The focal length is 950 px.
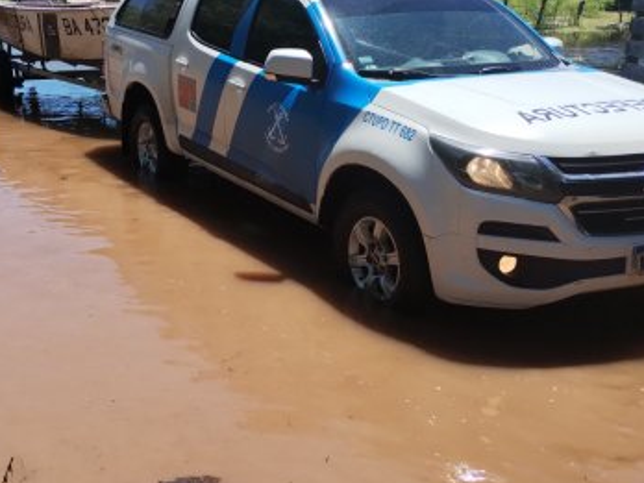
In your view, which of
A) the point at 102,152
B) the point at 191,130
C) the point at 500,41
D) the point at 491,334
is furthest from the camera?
the point at 102,152

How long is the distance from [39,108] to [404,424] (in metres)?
9.18

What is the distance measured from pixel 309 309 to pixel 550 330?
1318 mm

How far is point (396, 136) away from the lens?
5.06 meters

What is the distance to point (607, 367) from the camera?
4.84 meters

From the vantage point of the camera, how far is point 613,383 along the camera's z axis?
15.3 feet

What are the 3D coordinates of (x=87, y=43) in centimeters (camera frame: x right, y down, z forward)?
(-261, -221, 1036)

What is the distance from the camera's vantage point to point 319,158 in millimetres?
5650

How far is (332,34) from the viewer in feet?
19.1

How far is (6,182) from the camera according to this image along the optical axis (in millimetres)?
8179

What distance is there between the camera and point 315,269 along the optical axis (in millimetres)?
6185

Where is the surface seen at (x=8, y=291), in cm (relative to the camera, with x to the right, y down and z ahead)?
(-187, 30, 553)

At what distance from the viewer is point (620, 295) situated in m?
5.84

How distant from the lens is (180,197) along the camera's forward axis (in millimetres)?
7901

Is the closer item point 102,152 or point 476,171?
point 476,171

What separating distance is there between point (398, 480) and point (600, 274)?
166 centimetres

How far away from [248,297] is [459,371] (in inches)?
58.6

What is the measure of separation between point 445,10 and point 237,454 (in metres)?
3.51

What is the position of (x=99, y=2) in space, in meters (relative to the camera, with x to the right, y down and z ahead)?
(-2.81, -3.02, 11.73)

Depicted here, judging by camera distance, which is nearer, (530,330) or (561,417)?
(561,417)

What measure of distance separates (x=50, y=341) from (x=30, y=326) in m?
0.24

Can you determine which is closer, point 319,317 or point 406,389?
point 406,389

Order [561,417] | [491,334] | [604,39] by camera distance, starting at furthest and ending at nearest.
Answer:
1. [604,39]
2. [491,334]
3. [561,417]
